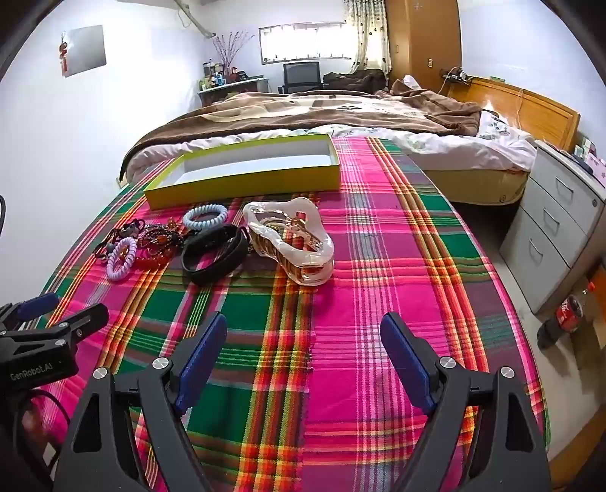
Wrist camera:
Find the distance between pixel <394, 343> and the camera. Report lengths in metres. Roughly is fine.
0.09 metres
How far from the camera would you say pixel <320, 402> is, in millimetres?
112 millimetres
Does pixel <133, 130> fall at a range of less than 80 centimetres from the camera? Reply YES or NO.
NO
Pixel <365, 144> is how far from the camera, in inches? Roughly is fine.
16 inches
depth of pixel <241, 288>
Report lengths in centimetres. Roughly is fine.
18 centimetres
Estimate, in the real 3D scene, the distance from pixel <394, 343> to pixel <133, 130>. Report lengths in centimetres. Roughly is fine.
203 centimetres
